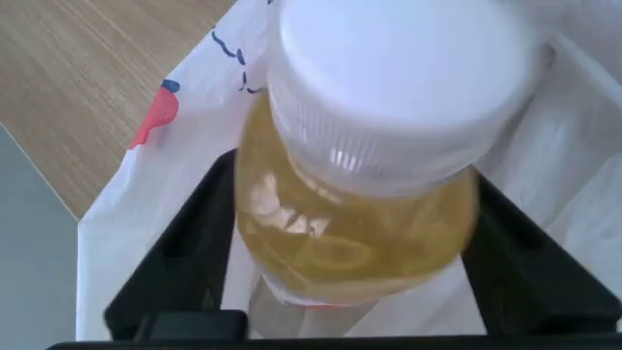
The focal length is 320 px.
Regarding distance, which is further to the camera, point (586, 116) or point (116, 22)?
point (116, 22)

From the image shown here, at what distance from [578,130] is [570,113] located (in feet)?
0.042

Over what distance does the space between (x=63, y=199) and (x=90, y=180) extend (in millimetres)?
22

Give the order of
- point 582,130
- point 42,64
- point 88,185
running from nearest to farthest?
point 582,130 < point 88,185 < point 42,64

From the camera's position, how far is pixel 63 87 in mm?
276

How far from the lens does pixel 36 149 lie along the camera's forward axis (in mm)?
251

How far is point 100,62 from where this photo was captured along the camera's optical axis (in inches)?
11.23

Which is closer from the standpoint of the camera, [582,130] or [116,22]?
[582,130]

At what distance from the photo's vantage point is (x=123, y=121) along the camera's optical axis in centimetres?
25.6

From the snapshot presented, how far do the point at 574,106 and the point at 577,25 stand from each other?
56 millimetres

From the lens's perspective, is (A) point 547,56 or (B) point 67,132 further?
(B) point 67,132

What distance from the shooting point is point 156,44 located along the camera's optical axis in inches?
11.41

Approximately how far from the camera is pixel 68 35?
303 mm

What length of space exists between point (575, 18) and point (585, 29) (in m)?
0.012

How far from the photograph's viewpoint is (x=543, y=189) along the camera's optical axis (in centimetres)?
15.4

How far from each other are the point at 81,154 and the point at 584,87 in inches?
13.08

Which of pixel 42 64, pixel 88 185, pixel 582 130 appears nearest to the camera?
pixel 582 130

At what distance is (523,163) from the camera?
17.0 cm

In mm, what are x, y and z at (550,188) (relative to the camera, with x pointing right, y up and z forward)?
(117, -7, 153)

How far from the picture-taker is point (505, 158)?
0.179 metres

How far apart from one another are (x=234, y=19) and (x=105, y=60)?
8.84 inches

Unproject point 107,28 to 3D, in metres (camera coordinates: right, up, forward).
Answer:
(-0.195, 0.140, 0.303)

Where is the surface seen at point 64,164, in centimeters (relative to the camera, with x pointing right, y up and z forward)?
(-18.9, 0.7, 24.3)
